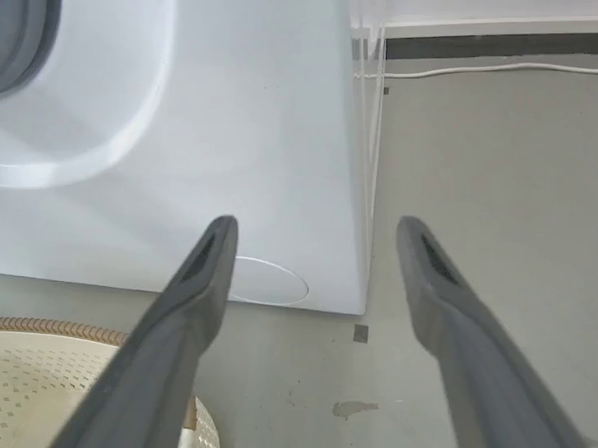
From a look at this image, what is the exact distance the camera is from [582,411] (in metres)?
0.39

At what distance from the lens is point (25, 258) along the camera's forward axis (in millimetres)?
492

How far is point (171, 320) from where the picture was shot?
77 mm

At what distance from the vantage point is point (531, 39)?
0.66m

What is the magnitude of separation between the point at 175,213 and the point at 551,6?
2.224 ft

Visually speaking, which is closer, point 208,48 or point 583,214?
point 208,48

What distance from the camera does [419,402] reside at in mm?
420

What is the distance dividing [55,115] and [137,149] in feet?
0.26

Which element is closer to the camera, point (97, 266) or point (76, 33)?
point (76, 33)

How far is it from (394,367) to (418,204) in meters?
0.23

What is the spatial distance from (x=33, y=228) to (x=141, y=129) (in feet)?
0.79

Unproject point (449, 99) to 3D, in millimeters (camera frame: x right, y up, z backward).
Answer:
(254, 211, -666)

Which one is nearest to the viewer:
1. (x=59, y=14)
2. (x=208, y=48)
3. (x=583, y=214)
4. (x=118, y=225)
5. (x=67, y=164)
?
(x=208, y=48)

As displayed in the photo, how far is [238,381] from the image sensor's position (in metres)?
0.46

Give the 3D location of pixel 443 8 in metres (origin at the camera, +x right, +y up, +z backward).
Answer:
(0.247, 0.369, -0.663)

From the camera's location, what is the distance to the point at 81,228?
391 millimetres

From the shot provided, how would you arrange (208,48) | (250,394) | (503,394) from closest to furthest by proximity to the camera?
(503,394), (208,48), (250,394)

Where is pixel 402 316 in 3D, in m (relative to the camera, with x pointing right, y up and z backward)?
(0.120, -0.108, -0.472)

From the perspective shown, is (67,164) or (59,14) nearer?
(59,14)

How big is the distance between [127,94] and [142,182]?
0.234 ft

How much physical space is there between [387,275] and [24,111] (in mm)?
408

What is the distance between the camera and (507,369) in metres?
0.07

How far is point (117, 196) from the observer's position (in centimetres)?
32.9
